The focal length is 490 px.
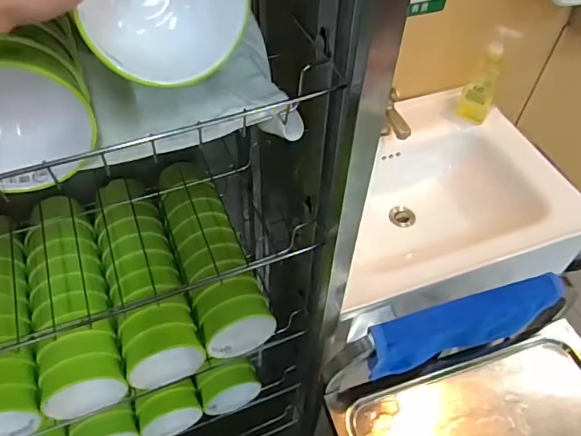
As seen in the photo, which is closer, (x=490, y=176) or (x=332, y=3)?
(x=332, y=3)

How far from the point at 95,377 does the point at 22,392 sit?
0.303ft

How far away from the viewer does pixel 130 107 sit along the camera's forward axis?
444 mm

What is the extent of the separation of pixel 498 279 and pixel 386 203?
28.4 centimetres

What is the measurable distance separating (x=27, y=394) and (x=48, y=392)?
0.030 metres

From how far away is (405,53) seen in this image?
3.717 ft

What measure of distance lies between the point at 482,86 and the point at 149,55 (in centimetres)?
88.5

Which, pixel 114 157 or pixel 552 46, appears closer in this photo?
pixel 114 157

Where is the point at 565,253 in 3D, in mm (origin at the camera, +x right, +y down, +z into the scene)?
(547, 69, 985)

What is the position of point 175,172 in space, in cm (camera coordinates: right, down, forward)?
(-20.4, -8.2, 86.7)

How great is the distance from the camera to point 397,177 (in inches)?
43.62

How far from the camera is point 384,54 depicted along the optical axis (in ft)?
1.154

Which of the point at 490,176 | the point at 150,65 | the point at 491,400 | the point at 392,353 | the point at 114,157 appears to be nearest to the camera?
the point at 150,65

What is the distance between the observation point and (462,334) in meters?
0.707

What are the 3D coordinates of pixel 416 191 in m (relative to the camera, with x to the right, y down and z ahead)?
(0.284, -0.061, 1.111)

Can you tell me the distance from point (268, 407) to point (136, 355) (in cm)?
58.0

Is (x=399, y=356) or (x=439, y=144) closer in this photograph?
(x=399, y=356)

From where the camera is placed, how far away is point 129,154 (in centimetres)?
41.2

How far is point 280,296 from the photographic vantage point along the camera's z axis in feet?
3.543

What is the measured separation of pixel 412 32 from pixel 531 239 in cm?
51.8

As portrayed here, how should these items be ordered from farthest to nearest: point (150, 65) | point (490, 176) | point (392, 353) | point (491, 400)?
point (490, 176), point (491, 400), point (392, 353), point (150, 65)

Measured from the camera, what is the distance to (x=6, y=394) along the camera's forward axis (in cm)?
63.6

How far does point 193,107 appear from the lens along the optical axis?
44.6 cm
